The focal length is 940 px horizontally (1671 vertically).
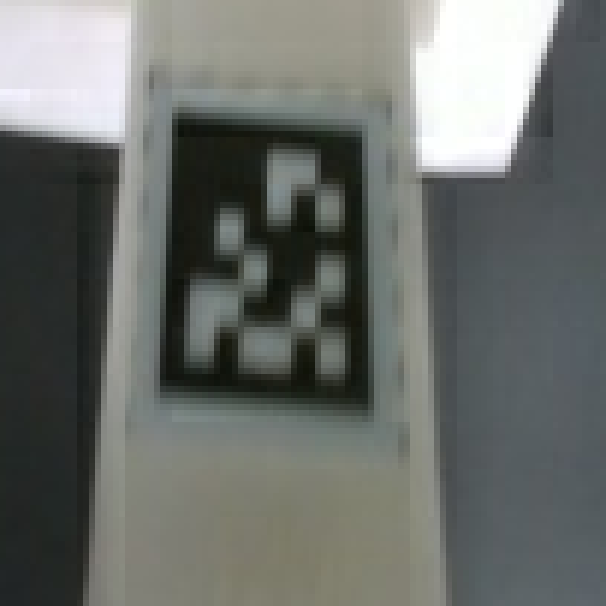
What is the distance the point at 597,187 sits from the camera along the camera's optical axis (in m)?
0.23

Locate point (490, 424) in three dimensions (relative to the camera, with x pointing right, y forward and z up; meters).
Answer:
(0.055, 0.284, -0.020)

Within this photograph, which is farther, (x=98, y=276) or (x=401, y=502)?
(x=98, y=276)

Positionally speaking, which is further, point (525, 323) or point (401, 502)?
point (525, 323)

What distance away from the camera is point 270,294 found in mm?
91

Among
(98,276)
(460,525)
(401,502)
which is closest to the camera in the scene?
(401,502)

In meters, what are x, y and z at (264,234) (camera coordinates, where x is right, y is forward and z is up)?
(-0.004, 0.094, 0.004)

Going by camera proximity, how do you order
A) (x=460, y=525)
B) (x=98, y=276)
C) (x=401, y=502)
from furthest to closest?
(x=460, y=525) → (x=98, y=276) → (x=401, y=502)

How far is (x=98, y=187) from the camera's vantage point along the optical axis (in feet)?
0.75

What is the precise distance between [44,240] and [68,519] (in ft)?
0.28

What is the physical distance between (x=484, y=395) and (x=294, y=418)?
197 mm

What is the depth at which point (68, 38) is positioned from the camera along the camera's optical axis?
6.43 inches

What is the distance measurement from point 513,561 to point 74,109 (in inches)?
7.96

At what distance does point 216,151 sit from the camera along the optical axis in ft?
0.32

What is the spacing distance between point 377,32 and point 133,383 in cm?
3.6

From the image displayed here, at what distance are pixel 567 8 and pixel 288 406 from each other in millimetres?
139

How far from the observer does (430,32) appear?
0.546 feet

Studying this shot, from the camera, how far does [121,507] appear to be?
0.08 m

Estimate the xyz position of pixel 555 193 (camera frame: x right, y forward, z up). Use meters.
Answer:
(0.061, 0.235, 0.015)

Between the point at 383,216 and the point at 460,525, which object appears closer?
the point at 383,216

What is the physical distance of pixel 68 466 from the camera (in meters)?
0.29

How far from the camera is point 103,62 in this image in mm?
166

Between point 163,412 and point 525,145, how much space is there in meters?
0.16
